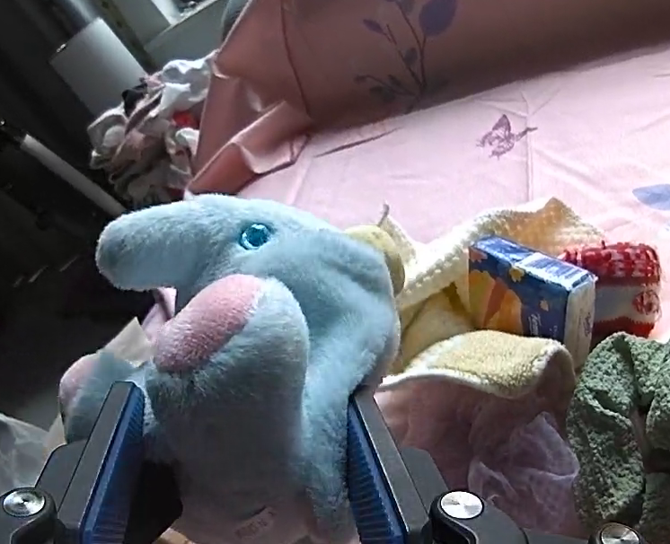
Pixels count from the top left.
Q1. Depth reading at the yellow towel at pixel (477, 352) in meters? Leave out the unit.
A1. 0.244

Q2. Where along the depth axis is the green scrunchie at pixel (647, 433), counting from the camera in meters? Leave out the unit.
A2. 0.203

Q3. Is the small blue carton at pixel (531, 298) out past 0.5 meters from the camera?
A3. no

Q4. Say which is nearer to the lens: the spot at pixel (664, 369) or the elephant at pixel (270, 325).
A4. elephant at pixel (270, 325)

